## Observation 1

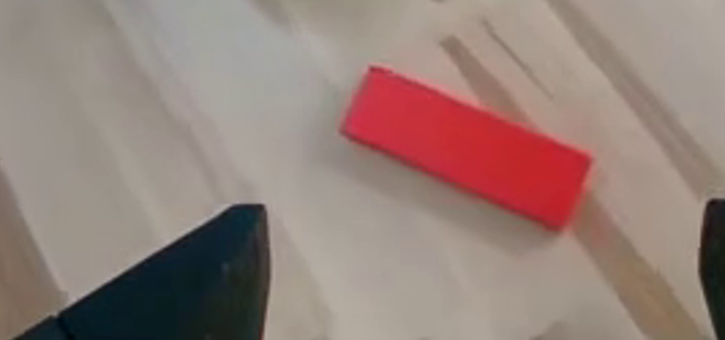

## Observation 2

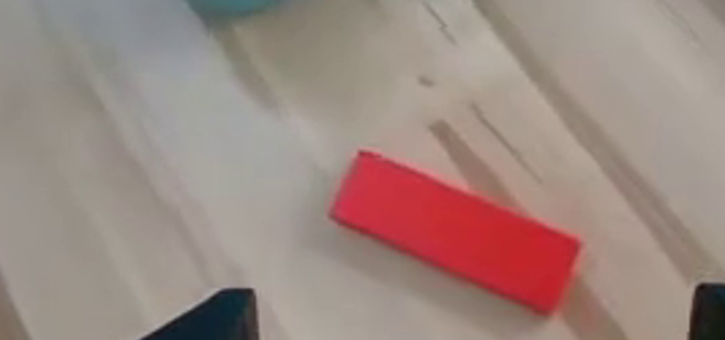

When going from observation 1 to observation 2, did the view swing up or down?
up
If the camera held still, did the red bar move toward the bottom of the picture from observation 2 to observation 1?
no
